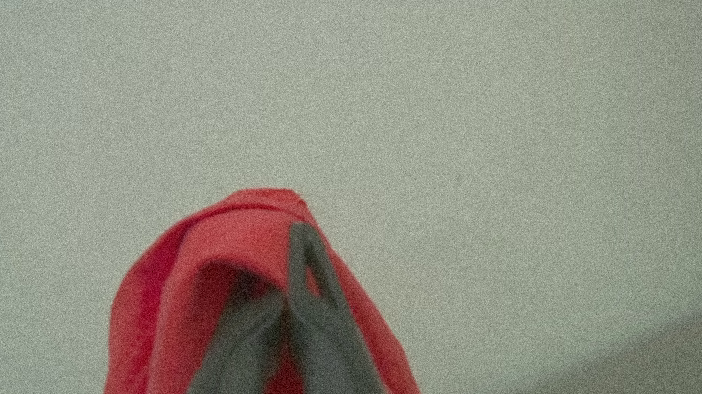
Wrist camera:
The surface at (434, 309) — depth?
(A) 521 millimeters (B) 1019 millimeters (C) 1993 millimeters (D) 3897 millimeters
(A) 521 millimeters
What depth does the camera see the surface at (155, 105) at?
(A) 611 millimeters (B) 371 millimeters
(B) 371 millimeters
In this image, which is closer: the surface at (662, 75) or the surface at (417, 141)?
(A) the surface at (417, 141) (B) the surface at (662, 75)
(A) the surface at (417, 141)
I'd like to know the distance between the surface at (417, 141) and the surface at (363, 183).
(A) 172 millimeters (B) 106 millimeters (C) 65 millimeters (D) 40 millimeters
(C) 65 millimeters
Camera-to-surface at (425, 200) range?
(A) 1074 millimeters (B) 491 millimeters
(B) 491 millimeters
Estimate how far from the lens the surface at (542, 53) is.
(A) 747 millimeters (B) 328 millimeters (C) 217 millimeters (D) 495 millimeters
(D) 495 millimeters
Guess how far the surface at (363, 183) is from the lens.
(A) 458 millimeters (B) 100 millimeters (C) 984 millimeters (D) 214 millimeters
(A) 458 millimeters
